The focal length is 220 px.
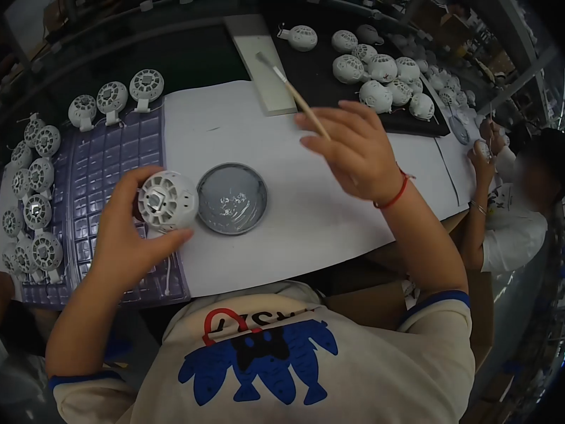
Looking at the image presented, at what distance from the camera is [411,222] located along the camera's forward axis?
0.796ft

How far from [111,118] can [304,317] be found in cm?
44.2

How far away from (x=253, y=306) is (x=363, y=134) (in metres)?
0.295

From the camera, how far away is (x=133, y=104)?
0.285 meters

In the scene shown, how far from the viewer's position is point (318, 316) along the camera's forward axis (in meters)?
0.253

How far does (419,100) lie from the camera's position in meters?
0.352

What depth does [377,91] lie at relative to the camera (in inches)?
12.22

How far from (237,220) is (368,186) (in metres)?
0.173

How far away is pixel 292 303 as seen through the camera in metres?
0.338

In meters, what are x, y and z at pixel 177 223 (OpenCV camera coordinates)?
(-0.096, 0.011, 0.183)

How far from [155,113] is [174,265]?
26.0 cm

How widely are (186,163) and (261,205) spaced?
129 millimetres

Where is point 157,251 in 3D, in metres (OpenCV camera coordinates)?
(-0.112, 0.036, 0.170)

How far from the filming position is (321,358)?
0.623 ft

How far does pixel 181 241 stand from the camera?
0.193 meters

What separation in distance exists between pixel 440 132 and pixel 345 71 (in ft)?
1.024

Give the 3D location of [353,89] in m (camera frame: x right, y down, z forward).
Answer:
(0.147, -0.244, 0.369)

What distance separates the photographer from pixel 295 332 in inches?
8.59
